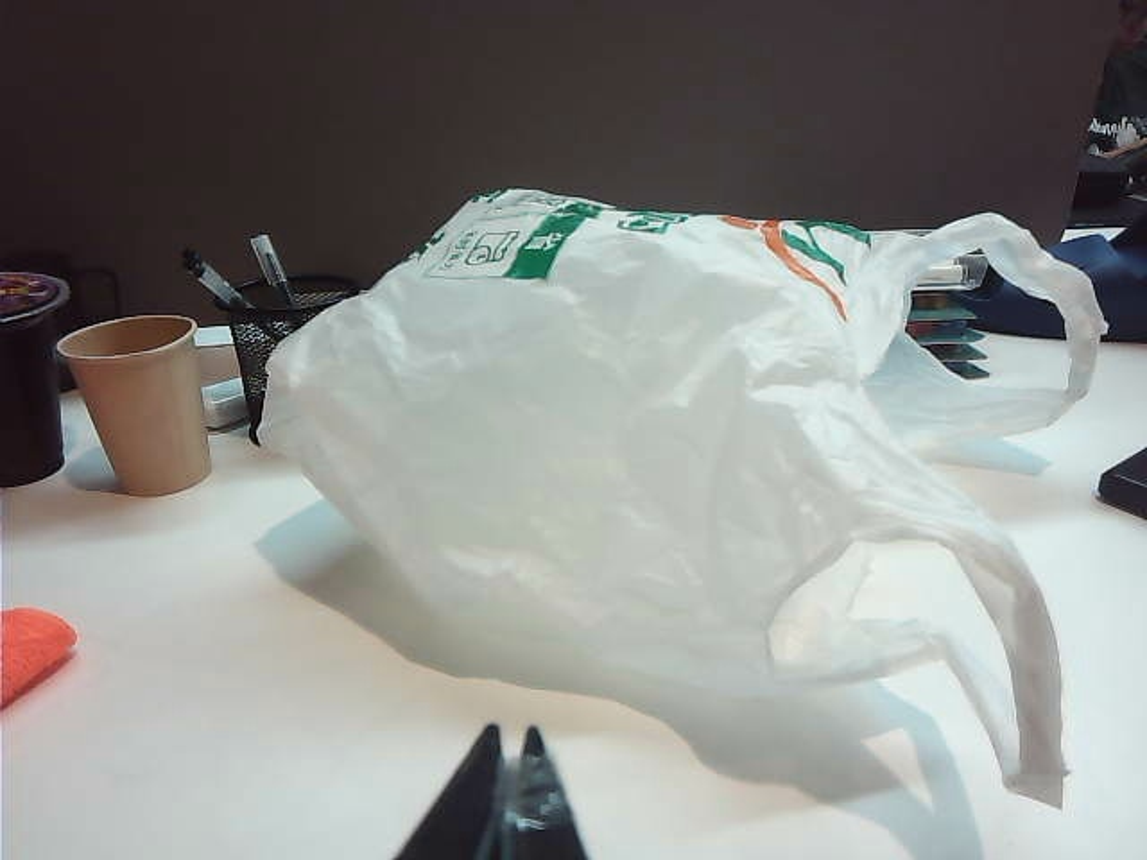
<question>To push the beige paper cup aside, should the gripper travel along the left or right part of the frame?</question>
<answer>left</answer>
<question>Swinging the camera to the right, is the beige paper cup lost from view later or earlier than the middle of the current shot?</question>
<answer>earlier</answer>
